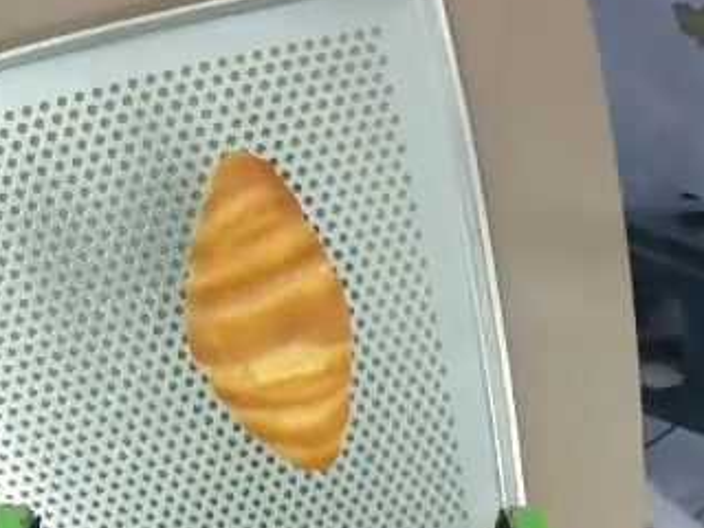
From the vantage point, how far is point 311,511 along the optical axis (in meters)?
0.390

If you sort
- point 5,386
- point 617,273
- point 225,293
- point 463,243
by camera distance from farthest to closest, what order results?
point 617,273 > point 463,243 > point 5,386 > point 225,293

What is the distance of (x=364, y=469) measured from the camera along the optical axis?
39.4 cm

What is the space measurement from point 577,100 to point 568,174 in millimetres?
38

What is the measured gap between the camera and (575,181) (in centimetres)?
39.7

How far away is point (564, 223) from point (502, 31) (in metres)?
0.101

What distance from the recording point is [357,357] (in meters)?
0.384

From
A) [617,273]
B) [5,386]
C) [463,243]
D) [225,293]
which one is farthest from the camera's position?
[617,273]

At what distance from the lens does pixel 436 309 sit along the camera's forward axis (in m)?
0.389

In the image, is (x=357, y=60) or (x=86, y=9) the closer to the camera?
(x=86, y=9)

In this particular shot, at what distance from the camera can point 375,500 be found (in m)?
0.398

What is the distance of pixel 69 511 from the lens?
36.1 cm

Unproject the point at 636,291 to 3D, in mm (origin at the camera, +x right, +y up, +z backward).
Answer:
(445, -40, -1190)

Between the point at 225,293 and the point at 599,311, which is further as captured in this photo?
the point at 599,311

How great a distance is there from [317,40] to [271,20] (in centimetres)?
2.3

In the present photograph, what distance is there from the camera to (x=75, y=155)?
338 mm

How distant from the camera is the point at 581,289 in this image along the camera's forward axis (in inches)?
16.07

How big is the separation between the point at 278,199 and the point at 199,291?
0.168 ft

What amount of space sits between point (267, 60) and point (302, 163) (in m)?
0.050

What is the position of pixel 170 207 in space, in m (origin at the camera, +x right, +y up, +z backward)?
(-0.081, 0.026, -0.352)

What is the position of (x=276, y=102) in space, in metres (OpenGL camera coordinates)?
(-0.034, 0.073, -0.356)

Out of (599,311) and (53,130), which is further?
(599,311)

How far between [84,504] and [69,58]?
213mm
